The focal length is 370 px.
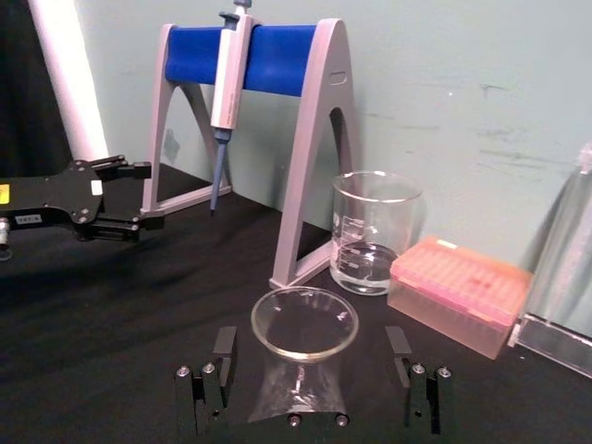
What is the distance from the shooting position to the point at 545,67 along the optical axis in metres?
0.31

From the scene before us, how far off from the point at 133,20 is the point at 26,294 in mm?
572

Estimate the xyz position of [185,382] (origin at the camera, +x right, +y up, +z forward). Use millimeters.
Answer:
(-39, -58, 131)

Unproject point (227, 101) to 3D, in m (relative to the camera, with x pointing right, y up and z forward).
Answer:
(-0.073, 0.132, 0.397)

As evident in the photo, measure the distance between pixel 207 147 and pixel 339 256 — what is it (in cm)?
32.6

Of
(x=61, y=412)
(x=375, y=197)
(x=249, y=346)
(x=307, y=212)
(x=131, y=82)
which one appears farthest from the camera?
(x=131, y=82)

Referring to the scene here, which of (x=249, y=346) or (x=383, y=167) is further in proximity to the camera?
(x=383, y=167)

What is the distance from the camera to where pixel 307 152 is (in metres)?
0.36

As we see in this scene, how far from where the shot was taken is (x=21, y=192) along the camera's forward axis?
1.024 ft

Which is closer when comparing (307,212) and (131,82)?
(307,212)

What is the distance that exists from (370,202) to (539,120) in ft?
0.54

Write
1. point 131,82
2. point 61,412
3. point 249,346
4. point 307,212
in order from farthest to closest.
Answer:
point 131,82 > point 307,212 > point 249,346 > point 61,412

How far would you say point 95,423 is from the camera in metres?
0.26

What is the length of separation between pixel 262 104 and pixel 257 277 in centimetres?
27.4

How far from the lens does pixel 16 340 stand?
33.2 cm

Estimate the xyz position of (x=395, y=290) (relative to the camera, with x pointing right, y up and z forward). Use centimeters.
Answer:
(10.5, -7.1, 37.5)

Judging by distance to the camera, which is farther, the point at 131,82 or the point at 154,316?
the point at 131,82

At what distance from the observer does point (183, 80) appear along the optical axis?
484 millimetres

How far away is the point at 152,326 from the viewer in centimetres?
35.2

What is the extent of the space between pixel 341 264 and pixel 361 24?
0.27 meters

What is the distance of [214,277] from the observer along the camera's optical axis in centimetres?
42.7

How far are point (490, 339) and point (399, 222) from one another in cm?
13.2

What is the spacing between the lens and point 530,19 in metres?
0.30
